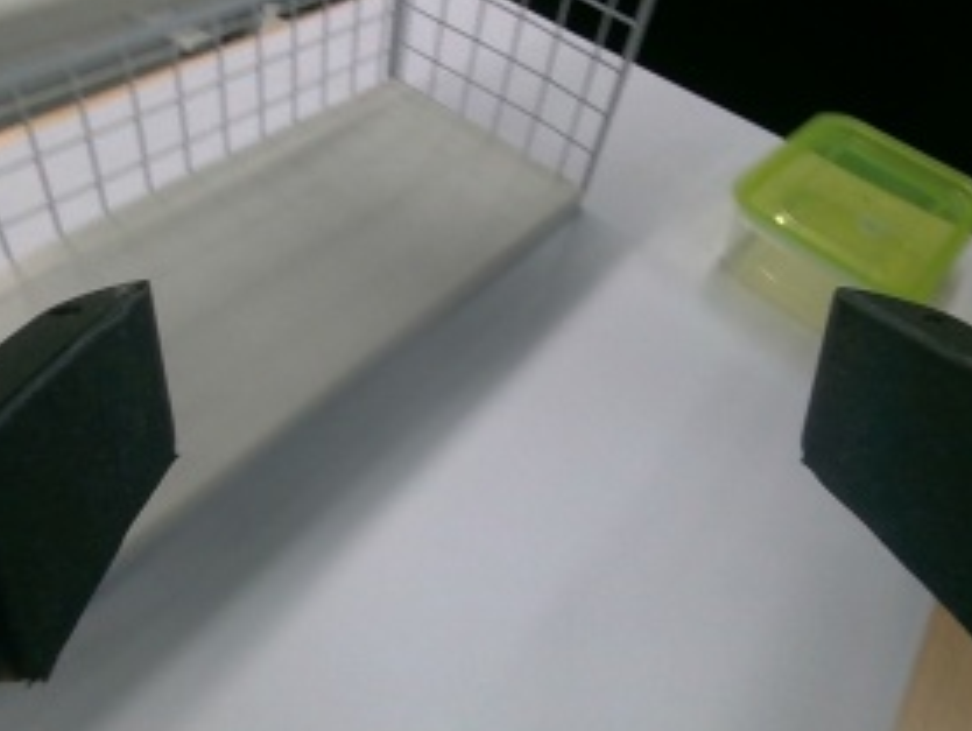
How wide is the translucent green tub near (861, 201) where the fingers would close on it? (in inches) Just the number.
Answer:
4.4
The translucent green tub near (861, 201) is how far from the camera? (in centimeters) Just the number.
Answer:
44.4
